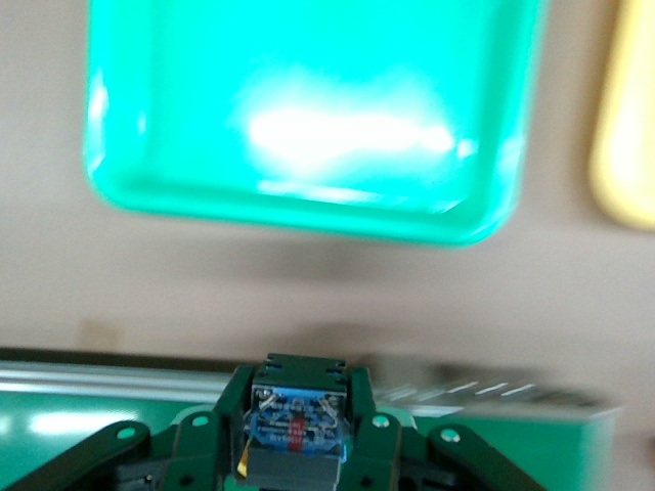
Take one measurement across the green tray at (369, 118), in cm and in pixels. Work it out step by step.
Real size: about 25.9 cm
Opposite edges: (86, 122), (526, 122)
Size in pixels = 526 - 86 = 440 px
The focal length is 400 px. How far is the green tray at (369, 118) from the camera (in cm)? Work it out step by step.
Distance from the camera = focal length * real size / size in pixels = 400 * 25.9 / 440 = 23.5 cm
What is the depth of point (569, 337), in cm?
25.9
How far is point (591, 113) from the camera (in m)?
0.240
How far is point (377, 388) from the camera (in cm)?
26.8
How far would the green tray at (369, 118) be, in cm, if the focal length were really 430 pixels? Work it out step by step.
Distance from the camera = focal length * real size / size in pixels = 430 * 25.9 / 440 = 25.3 cm
